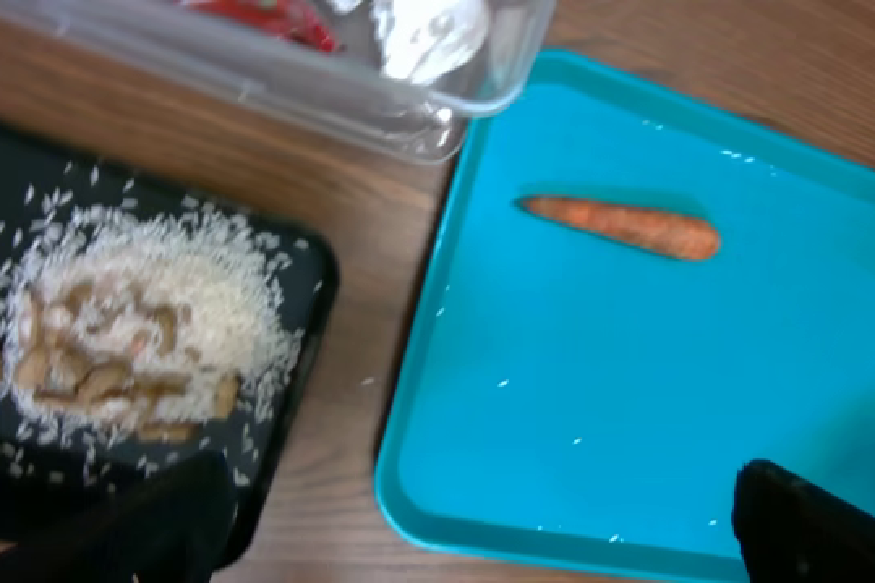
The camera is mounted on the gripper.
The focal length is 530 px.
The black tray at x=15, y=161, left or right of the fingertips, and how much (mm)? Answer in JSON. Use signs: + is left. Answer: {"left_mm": 227}
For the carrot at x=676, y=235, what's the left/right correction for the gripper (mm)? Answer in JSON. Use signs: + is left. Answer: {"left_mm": -113}
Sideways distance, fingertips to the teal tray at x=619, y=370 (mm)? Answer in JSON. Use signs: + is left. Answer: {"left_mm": -87}
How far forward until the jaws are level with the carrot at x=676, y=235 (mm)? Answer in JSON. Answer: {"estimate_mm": 223}
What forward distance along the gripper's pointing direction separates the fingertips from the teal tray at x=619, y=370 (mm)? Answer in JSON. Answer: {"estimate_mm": 213}
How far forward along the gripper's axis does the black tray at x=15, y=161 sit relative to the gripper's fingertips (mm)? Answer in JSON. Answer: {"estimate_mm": 184}
